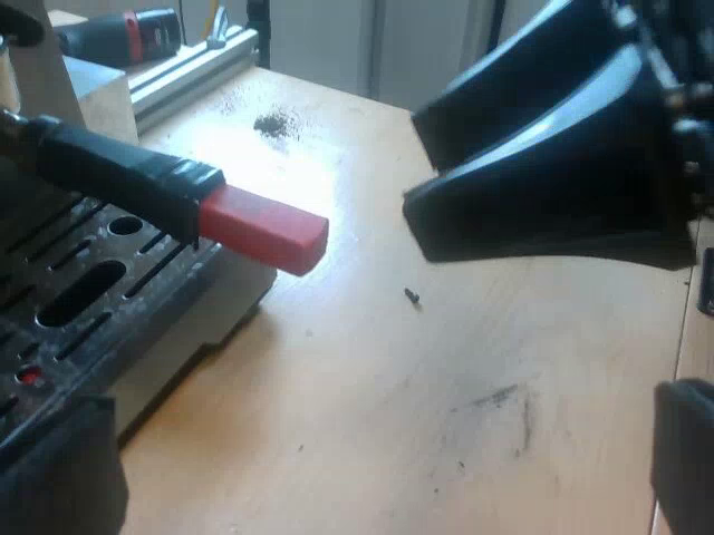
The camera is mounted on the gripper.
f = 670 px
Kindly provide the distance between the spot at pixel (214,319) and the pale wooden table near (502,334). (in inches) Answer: about 7.1 inches
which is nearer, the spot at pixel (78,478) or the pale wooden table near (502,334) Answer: the spot at pixel (78,478)
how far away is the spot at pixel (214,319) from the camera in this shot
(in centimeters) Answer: about 38.3 centimeters
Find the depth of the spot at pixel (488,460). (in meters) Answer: about 0.361 meters
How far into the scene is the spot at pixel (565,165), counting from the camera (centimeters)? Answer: about 18.1 centimeters
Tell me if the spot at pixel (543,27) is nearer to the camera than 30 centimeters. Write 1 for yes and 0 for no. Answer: 1
